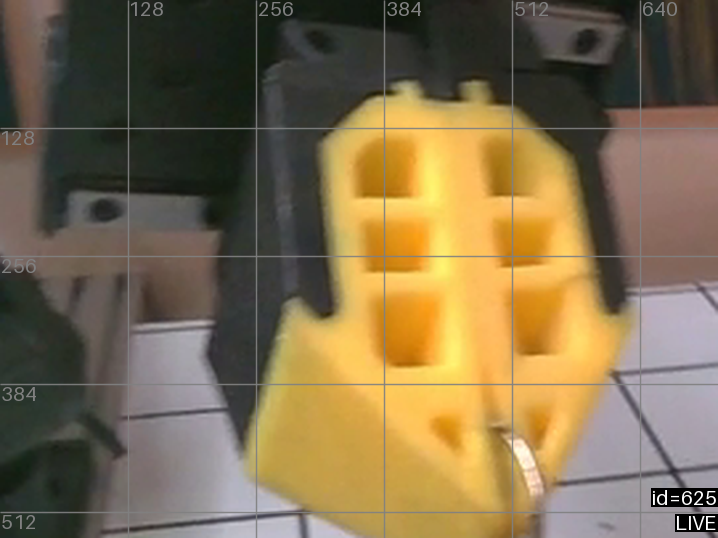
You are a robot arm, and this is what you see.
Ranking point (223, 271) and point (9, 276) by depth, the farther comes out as point (9, 276).
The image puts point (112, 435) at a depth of 22.6 in.
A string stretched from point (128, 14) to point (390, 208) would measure 1.9 in.
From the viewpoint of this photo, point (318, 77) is 5.8 in away.
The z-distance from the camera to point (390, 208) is 5.6 in.
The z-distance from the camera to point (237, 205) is 6.3 in.
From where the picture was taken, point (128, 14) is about 6.1 in away.
